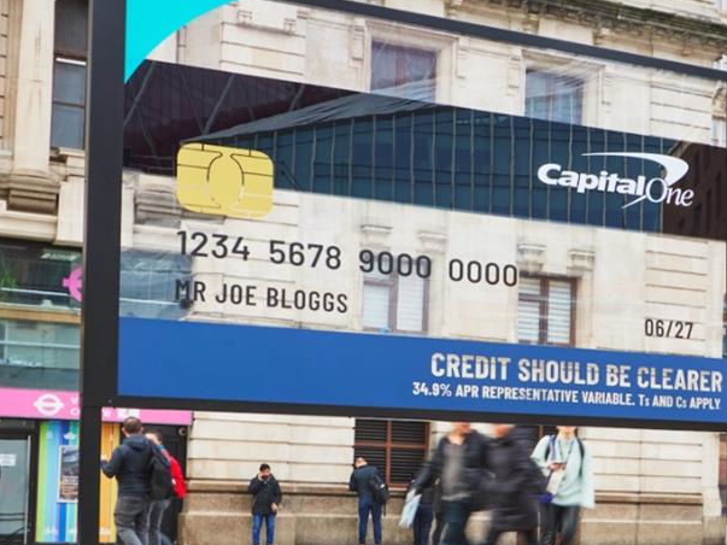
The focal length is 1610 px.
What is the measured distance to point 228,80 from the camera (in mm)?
8960

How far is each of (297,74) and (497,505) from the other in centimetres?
535

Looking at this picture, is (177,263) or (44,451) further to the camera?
(44,451)

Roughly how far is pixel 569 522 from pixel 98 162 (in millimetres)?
9644

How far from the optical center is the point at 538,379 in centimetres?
989

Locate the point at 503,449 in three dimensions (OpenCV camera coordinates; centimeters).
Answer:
(116, 147, 1336)

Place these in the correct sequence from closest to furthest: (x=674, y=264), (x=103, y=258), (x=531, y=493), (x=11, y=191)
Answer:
(x=103, y=258) → (x=674, y=264) → (x=531, y=493) → (x=11, y=191)

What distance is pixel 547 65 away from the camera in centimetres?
1008

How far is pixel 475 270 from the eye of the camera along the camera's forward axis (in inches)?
380

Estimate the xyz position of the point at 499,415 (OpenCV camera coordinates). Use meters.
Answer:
(0.82, 0.86, 9.70)

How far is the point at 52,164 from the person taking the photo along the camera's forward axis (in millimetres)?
25697

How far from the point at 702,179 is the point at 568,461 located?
647 cm

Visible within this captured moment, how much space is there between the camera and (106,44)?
28.6 ft

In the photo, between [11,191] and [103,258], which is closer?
[103,258]

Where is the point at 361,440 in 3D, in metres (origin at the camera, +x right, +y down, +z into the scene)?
(-0.04, 2.96, 28.44)

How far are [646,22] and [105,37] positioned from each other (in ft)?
77.5

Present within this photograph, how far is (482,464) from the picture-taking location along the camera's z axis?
1369 cm

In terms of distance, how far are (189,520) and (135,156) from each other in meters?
17.6

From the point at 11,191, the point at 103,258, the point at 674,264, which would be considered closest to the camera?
the point at 103,258

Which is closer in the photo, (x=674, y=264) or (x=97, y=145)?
(x=97, y=145)

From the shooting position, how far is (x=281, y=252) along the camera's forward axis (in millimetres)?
9037

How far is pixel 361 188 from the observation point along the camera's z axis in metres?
9.28

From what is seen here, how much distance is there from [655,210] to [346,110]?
2.36 m
